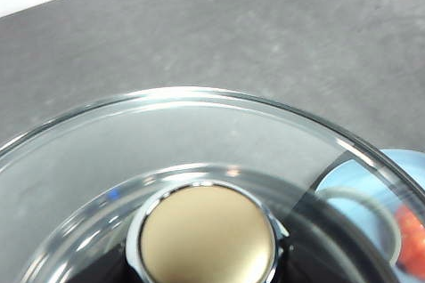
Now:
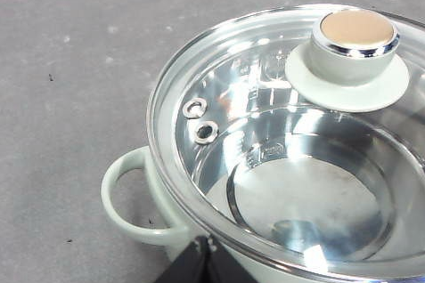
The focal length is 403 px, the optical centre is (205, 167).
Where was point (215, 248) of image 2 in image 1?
on the gripper
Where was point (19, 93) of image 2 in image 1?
out of view
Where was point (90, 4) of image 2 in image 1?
out of view
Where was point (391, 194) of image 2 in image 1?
out of view
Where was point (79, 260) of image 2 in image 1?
out of view
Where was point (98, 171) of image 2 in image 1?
out of view
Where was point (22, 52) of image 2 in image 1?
out of view
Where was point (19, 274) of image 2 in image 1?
out of view
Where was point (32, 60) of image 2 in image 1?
out of view
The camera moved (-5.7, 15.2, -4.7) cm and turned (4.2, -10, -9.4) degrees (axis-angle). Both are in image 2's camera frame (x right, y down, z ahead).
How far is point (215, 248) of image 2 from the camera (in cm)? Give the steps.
In image 1: it moves with the camera, so can't triangulate
Depth ≈ 11.9 cm
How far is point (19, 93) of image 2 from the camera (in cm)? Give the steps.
In image 1: out of view, so can't triangulate
Depth ≈ 49.8 cm
